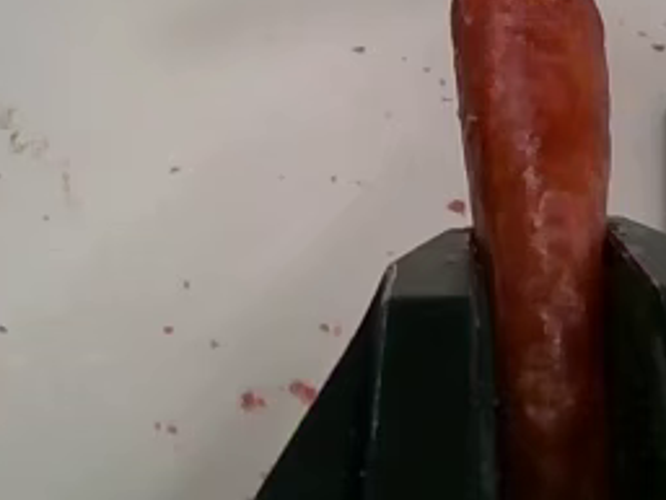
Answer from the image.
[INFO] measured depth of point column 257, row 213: 217 millimeters
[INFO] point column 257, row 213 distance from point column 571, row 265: 137 millimeters
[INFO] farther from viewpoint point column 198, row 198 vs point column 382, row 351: point column 198, row 198
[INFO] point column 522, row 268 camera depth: 85 millimeters
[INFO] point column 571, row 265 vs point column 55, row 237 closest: point column 571, row 265
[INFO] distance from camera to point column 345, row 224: 217 millimeters
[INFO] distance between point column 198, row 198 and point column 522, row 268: 140 millimeters
